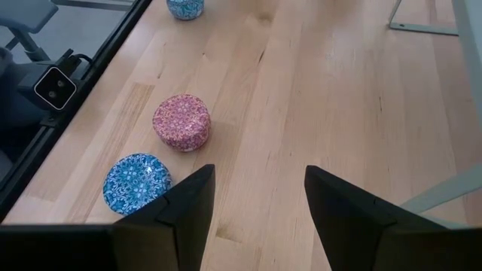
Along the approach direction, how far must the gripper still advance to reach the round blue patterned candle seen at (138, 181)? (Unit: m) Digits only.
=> 0.11
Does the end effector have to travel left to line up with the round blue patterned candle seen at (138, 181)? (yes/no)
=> yes
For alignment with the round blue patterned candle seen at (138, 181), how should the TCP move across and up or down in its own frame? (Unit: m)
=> left 0.11 / down 0.07
